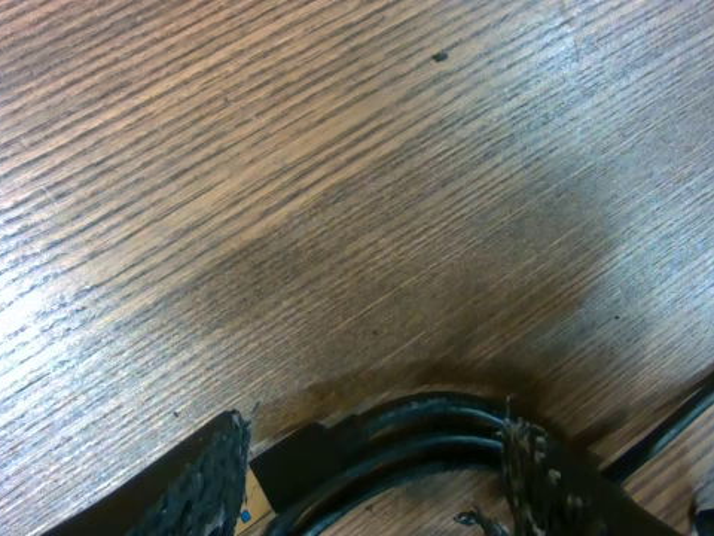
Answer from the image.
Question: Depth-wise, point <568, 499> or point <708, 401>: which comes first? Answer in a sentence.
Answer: Point <568, 499> is in front.

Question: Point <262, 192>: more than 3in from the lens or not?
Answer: Yes.

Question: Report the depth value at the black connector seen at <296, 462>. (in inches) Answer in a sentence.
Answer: It's about 5.1in away.

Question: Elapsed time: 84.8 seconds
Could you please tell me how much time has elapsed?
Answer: The elapsed time is 84.8 seconds.

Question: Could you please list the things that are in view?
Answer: A wood-grain surface, a black cable, a black block-shaped part, two dark gripper fingers and a small piece of yellowish material with a blue mark are in view.

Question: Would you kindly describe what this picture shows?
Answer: A close view looks down on a brown wood-grain surface, with a coiled black cable and the dark, rough-textured fingers of a gripper along the bottom edge.

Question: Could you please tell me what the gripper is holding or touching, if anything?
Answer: The gripper appears to have a bundle of black cable between its fingers.

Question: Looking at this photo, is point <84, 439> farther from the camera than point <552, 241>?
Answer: No.

